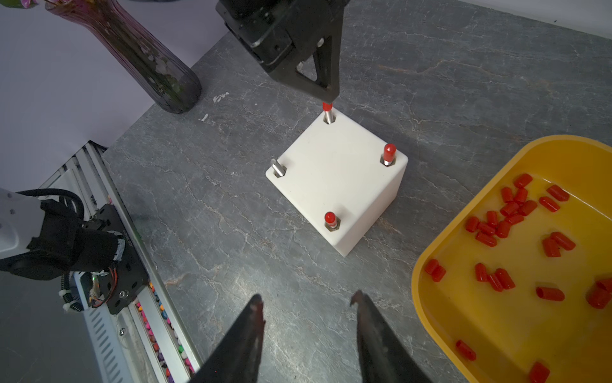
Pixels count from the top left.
The yellow tray located at (517,329): how far in front of the fingers, along the direction the hand points? Report lengths in inches. Roughly is fine. Answer in JSON.

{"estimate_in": 3}

Work out how far left or right the yellow tray located at (517,329) is from the claw. Report lengths in inches. Roughly is fine. Answer in JSON. Use signs: + is left.

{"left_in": -9}

